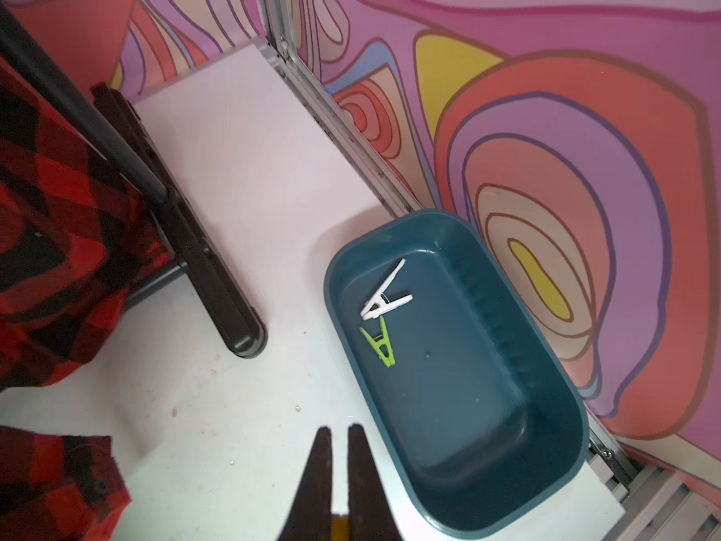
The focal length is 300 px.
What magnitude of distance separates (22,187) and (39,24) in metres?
0.266

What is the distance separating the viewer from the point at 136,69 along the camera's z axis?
16.30 inches

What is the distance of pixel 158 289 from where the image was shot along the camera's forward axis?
315 millimetres

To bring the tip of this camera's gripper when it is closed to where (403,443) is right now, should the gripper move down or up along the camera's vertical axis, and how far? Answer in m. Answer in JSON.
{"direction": "down", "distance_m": 0.109}

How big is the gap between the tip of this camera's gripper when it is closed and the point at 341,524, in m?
0.031

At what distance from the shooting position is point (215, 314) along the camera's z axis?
294mm

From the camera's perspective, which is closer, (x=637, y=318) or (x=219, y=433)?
(x=637, y=318)

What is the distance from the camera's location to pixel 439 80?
28.6 cm

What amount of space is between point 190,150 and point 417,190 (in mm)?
313

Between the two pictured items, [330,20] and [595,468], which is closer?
[595,468]

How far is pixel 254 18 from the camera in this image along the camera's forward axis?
0.466m

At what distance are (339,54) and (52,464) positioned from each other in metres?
0.484

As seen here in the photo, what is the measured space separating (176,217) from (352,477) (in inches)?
13.36

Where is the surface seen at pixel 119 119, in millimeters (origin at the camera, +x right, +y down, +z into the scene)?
(-304, -178, 364)

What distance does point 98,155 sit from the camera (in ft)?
0.909

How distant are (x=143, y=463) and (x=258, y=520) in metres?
0.124

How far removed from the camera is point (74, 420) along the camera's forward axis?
11.44 inches

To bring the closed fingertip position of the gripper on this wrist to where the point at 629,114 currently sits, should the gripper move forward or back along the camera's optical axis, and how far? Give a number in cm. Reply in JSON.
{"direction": "forward", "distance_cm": 8.7}

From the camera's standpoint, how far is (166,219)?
0.327 metres

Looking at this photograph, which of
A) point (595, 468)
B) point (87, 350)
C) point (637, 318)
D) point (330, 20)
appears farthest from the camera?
point (330, 20)

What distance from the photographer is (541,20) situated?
19.5 centimetres

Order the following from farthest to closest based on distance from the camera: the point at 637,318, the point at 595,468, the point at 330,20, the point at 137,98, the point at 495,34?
the point at 137,98 → the point at 330,20 → the point at 595,468 → the point at 637,318 → the point at 495,34

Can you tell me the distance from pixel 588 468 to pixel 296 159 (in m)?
0.455

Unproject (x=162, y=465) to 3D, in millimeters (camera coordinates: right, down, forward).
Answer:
(-194, 178, 285)

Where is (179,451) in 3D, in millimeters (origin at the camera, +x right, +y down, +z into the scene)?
(-180, 167, 290)

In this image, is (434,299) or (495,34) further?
(434,299)

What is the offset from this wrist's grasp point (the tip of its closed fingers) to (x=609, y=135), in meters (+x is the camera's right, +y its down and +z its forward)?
(0.153, -0.128, 0.101)
